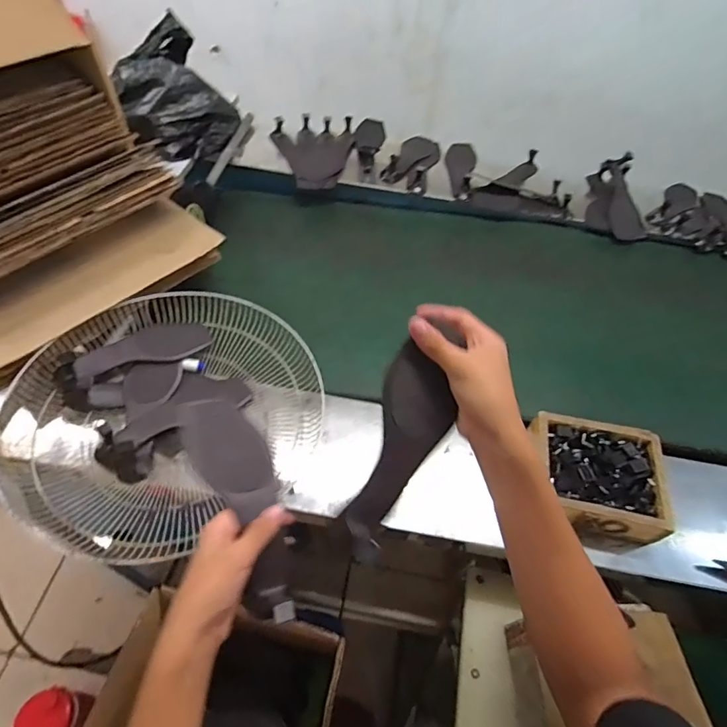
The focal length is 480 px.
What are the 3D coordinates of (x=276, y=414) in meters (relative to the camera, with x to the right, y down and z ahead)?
(-0.137, 0.081, 0.754)

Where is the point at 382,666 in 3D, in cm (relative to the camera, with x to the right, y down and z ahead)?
(4.9, 78.7, 124.4)

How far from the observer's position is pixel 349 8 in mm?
1651

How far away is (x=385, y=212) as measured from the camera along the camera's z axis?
1.096 m

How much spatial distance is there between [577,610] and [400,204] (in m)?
0.918

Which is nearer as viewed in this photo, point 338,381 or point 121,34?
point 338,381

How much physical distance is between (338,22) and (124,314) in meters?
1.472

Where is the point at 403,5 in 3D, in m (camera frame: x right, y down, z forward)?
(0.134, -1.194, 1.597)

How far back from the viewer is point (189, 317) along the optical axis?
0.818 m

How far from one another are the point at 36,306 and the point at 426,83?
165.6cm

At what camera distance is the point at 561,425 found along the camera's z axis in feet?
2.363

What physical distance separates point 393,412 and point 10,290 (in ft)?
2.058

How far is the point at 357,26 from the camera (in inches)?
66.19

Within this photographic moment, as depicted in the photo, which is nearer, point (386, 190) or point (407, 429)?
point (407, 429)

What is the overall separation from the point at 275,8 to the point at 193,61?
1.231 ft

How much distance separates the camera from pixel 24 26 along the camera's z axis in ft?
2.527

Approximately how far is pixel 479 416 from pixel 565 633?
0.187 meters

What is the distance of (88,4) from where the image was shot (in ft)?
5.641

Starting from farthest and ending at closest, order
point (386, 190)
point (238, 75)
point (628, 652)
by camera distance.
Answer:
point (238, 75) → point (386, 190) → point (628, 652)

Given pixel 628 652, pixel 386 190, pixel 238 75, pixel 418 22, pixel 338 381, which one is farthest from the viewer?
pixel 238 75

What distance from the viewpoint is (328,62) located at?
1.783 m

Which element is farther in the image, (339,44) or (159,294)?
(339,44)

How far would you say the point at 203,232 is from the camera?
0.854 meters
